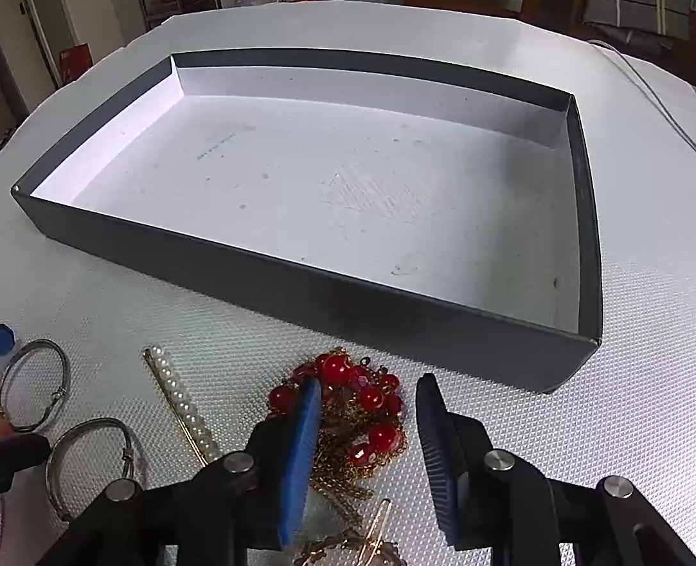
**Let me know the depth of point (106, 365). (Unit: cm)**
14.7

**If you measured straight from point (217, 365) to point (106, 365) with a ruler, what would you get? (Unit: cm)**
5.5

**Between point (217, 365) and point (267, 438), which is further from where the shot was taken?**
point (217, 365)

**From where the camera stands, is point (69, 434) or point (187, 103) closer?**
point (69, 434)

